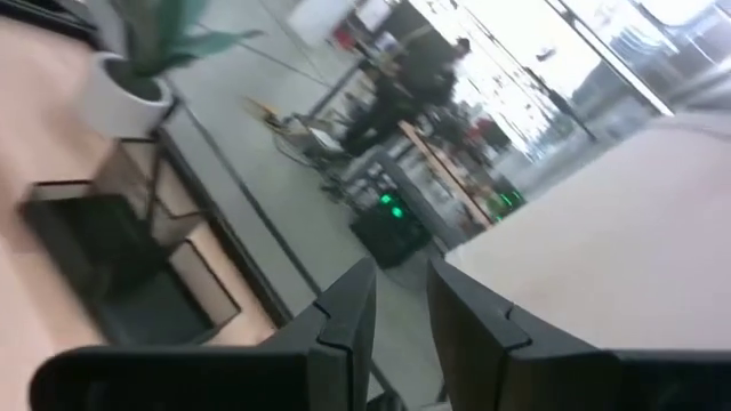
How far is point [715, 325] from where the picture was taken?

approximately 0.2 metres

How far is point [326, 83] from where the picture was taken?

approximately 3.4 metres

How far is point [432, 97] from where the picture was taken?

approximately 3.2 metres

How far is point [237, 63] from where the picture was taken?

approximately 3.4 metres

